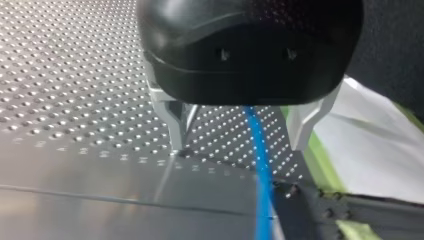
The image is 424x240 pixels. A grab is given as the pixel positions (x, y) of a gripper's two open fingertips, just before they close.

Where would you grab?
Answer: [[248, 139], [266, 145]]

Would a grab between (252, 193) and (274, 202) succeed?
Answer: Yes

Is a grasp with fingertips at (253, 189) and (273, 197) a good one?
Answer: Yes

